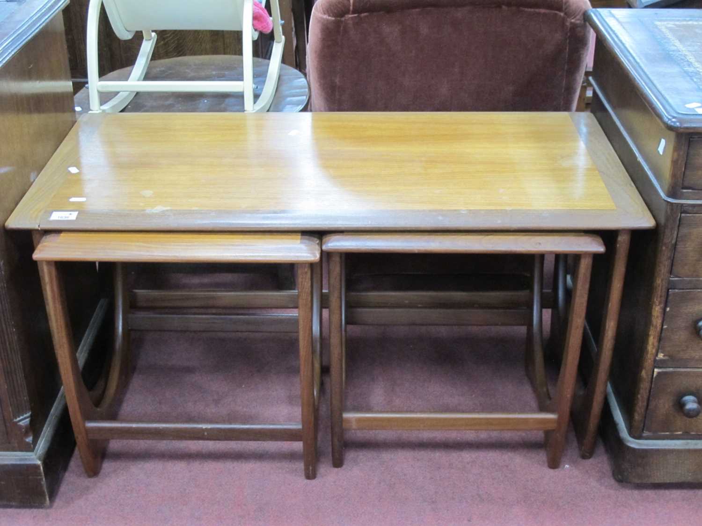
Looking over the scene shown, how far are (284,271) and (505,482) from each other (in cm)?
85

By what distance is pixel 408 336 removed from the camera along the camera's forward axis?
2172 mm

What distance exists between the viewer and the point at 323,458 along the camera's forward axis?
1779 mm

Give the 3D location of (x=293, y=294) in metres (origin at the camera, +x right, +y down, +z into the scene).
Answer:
(-0.14, 0.08, 2.02)

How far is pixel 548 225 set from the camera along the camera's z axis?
4.64 feet

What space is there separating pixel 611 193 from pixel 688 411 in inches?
17.4

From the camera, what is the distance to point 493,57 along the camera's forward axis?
1960mm

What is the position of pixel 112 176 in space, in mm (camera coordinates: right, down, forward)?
(-452, -164, 1567)

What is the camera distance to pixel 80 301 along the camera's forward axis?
1865 millimetres

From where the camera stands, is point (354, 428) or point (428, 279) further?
point (428, 279)

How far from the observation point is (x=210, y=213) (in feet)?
4.74

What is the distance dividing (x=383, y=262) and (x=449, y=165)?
53 cm

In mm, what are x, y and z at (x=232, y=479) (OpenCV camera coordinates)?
(-247, 452, 1727)

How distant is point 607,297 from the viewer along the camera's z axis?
1.55 m

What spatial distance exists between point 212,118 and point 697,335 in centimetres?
108

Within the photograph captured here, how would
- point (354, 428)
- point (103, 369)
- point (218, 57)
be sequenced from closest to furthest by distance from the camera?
point (354, 428) → point (103, 369) → point (218, 57)

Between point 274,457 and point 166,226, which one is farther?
point 274,457

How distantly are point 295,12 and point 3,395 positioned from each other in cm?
247

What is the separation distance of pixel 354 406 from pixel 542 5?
3.30ft

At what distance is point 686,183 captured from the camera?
138cm

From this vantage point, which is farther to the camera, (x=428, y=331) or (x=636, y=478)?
(x=428, y=331)

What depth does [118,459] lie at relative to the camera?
178 centimetres

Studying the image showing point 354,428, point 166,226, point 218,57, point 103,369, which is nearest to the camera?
point 166,226
